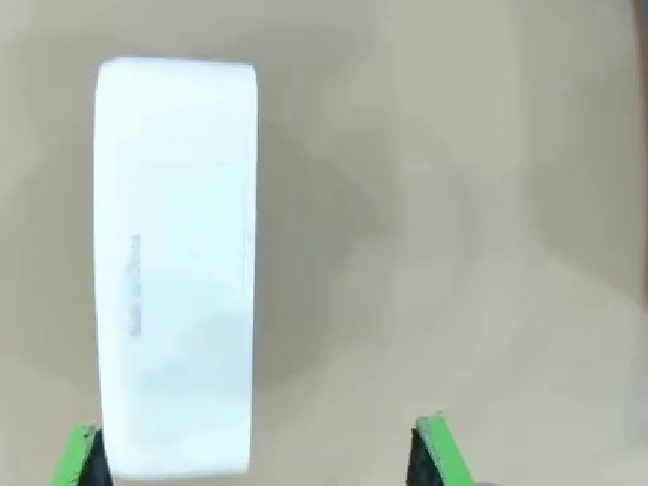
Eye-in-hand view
The distance between the lens and the clock located at (174, 269) is 157 mm.
The span of the clock located at (174, 269) from edge to edge is 47 mm.
